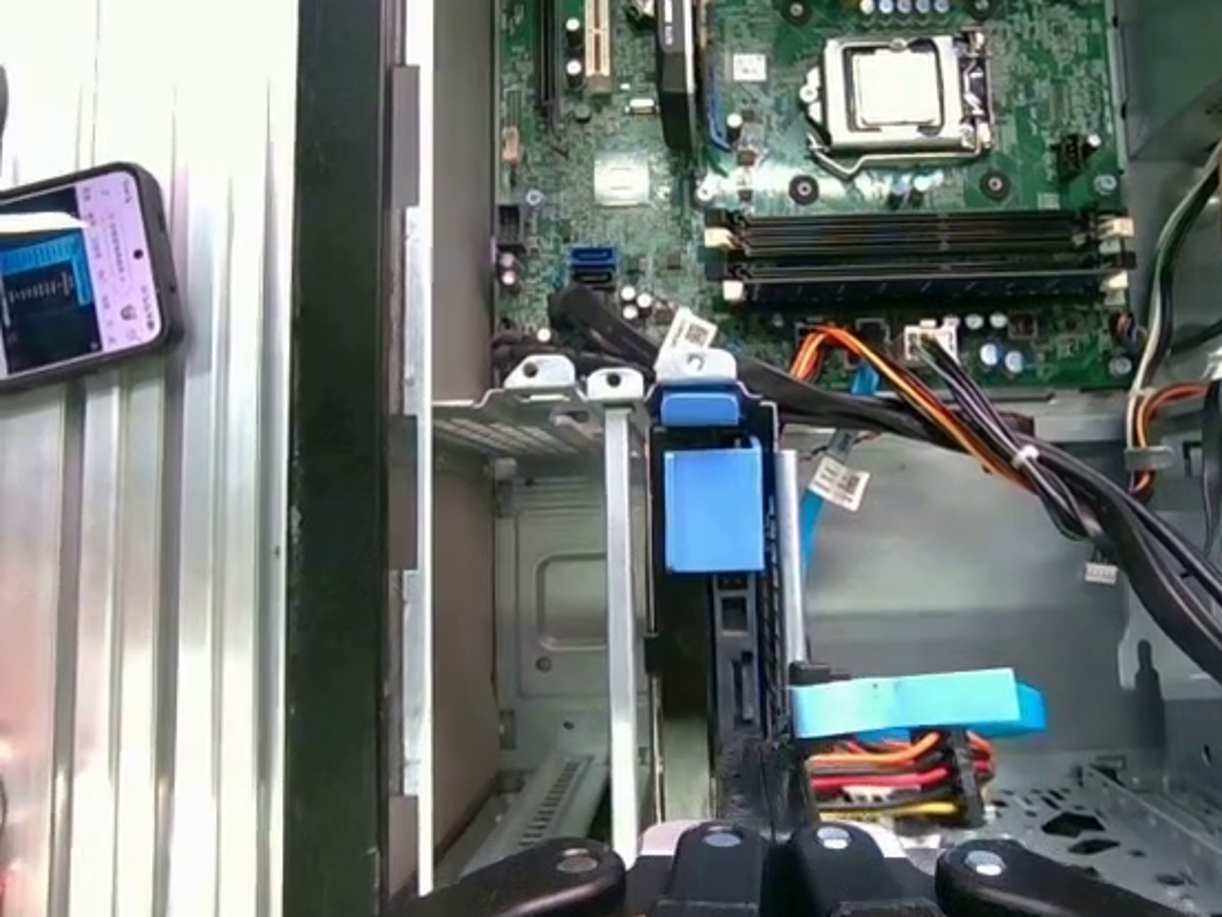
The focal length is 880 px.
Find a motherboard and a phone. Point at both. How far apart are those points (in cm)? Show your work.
Motherboard: at (792, 113), depth: about 34.2 cm
Phone: at (85, 248), depth: about 34.1 cm
Offset across the image: about 28.4 cm
Depth offset = 34.2 - 34.1 = 0.1 cm
Straight-line distance = sqrt(offset across the image^2 + depth offset^2) = sqrt(28.4^2 + 0.1^2) = 28.4 cm
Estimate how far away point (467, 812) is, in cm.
26.5
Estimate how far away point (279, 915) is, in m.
0.163
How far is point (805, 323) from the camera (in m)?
0.323
